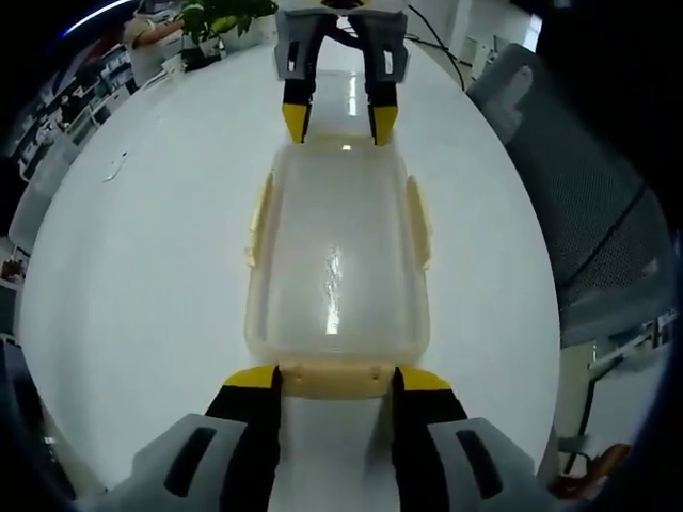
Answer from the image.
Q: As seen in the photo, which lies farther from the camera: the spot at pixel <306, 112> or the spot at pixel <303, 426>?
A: When the spot at pixel <306, 112> and the spot at pixel <303, 426> are compared by camera distance, the farther is the spot at pixel <306, 112>.
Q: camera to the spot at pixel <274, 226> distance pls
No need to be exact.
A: By my estimate, the spot at pixel <274, 226> is 15 centimetres from the camera.
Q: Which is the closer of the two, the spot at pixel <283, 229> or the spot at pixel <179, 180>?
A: In the comparison between the spot at pixel <283, 229> and the spot at pixel <179, 180>, the closer to the camera is the spot at pixel <283, 229>.
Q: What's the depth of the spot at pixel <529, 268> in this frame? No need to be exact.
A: Along the camera's viewing axis, the spot at pixel <529, 268> is 15 centimetres out.
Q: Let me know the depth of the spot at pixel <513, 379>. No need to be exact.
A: The spot at pixel <513, 379> lies at roughly 11 centimetres from the camera.
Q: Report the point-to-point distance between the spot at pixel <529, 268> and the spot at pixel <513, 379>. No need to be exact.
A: The 3D distance between the spot at pixel <529, 268> and the spot at pixel <513, 379> comes to 10 centimetres.
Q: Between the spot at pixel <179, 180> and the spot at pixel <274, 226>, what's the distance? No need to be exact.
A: The 3D distance between the spot at pixel <179, 180> and the spot at pixel <274, 226> comes to 14 centimetres.
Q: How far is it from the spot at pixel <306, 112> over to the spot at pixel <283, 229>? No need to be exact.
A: The 3D distance between the spot at pixel <306, 112> and the spot at pixel <283, 229> comes to 10 centimetres.
